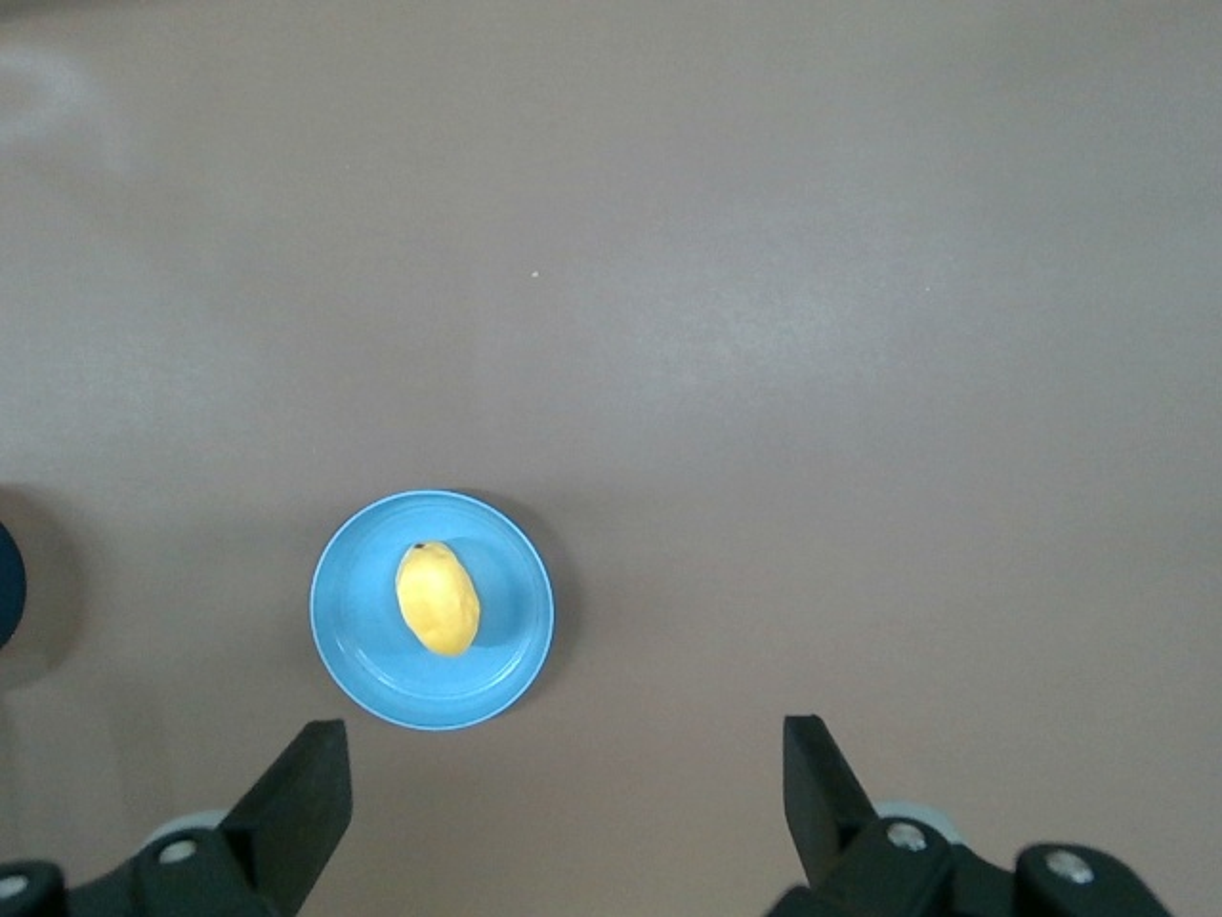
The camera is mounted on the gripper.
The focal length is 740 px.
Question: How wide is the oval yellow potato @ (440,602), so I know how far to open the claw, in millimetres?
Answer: The oval yellow potato @ (440,602): about 55 millimetres.

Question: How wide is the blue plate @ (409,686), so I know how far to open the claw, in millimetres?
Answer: The blue plate @ (409,686): about 195 millimetres.

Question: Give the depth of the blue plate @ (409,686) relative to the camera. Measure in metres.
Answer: I'd say 0.610 metres.

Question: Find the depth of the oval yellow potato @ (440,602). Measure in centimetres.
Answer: Close to 54.5 centimetres.

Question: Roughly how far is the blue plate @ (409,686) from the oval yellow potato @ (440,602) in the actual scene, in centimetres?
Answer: The distance is about 11.3 centimetres.

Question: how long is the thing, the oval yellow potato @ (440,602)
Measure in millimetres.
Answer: My estimate is 87 millimetres.

